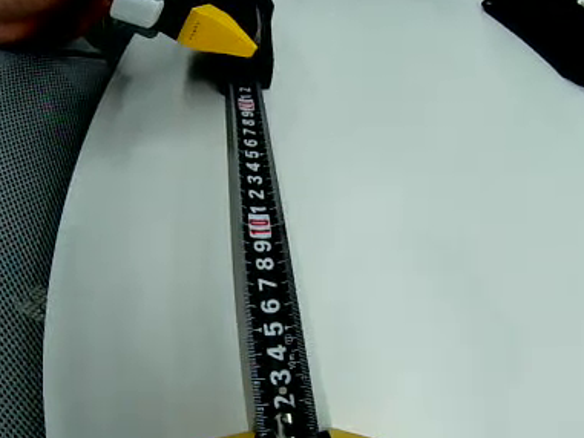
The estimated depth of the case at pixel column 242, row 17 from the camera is 0.196 m.
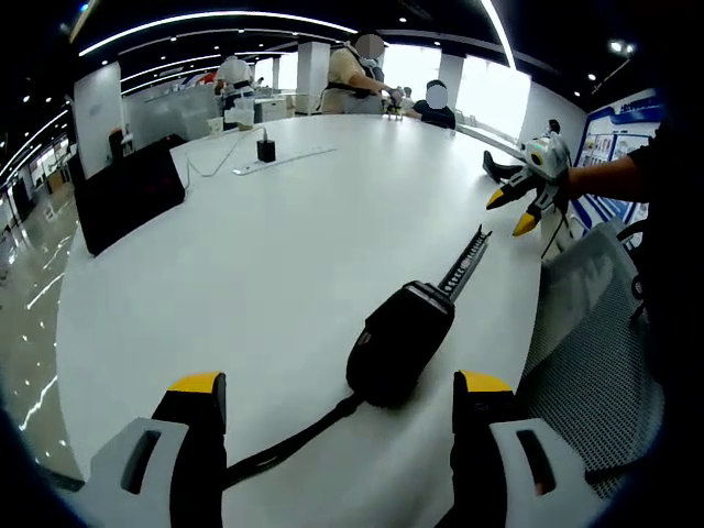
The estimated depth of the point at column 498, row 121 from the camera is 3.194 m.
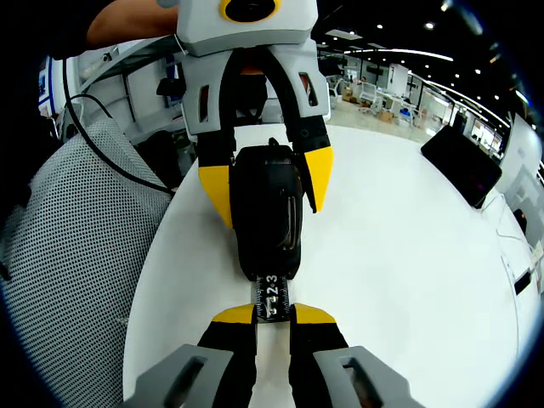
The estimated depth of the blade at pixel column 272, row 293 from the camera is 0.121 m.
